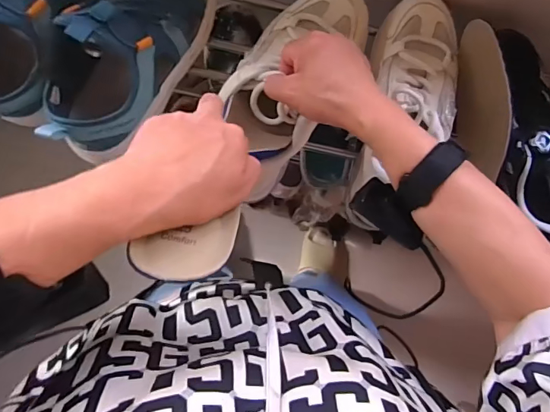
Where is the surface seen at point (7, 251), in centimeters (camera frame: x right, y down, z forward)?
(-13.2, 2.2, 25.1)

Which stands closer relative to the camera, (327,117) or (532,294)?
(532,294)

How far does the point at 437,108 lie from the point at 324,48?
16.9 cm

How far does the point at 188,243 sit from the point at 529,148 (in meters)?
0.352

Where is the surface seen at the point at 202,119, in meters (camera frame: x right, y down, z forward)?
(-0.049, -0.063, 0.323)

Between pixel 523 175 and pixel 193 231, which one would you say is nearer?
pixel 193 231

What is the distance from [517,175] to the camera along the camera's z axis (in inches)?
16.76

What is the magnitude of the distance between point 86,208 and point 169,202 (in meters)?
0.043

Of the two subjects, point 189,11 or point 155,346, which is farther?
point 189,11

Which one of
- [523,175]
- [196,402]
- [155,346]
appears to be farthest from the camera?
[523,175]

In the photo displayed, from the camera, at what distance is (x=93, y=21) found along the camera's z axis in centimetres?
40.2

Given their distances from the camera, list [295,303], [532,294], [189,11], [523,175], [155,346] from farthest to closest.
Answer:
[189,11] > [523,175] > [295,303] > [155,346] > [532,294]

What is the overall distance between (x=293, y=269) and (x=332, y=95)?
96.3 cm

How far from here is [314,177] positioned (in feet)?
2.097

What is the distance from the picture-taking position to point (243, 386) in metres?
0.252

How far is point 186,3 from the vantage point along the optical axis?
0.462 meters

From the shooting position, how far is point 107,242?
0.274 metres

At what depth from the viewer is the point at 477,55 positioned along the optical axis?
1.425 feet

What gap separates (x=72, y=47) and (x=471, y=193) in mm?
401

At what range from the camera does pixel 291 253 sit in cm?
127.3

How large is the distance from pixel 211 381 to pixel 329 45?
256 mm

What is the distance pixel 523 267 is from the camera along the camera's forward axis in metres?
0.285

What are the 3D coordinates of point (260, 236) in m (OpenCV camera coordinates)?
(-0.033, 0.084, 1.282)
